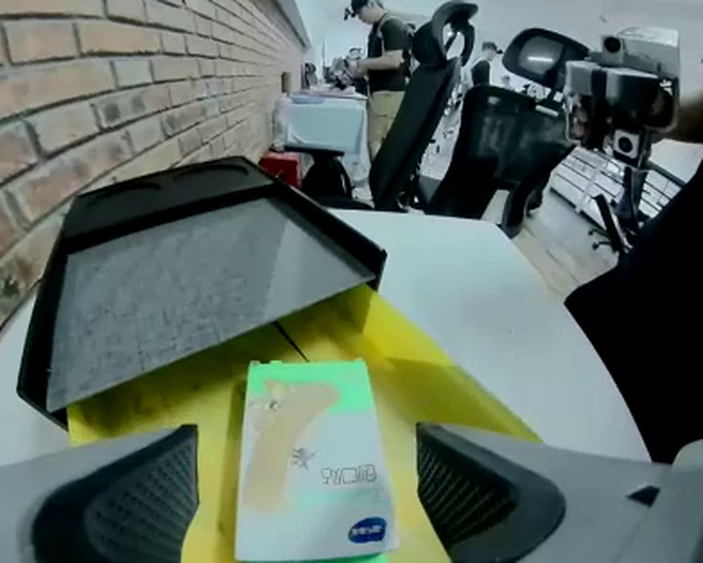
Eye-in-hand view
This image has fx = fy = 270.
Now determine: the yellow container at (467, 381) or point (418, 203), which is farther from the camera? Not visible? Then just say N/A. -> point (418, 203)
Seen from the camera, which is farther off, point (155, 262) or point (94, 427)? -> point (155, 262)
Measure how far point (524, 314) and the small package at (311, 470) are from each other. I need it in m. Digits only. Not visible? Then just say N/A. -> 0.258
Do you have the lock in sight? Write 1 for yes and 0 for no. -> 0
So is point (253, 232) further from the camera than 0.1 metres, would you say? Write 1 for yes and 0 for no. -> 1
